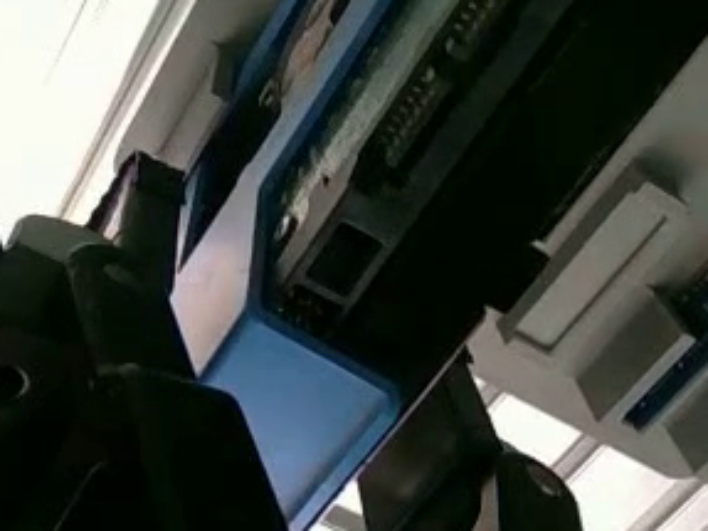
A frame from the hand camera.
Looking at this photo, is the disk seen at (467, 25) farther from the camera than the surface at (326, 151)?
No.
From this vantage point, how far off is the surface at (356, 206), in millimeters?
108
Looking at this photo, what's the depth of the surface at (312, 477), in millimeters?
118
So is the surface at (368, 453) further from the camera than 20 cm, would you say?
No.
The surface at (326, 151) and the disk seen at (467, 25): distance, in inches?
1.1
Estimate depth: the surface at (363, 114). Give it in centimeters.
11.7
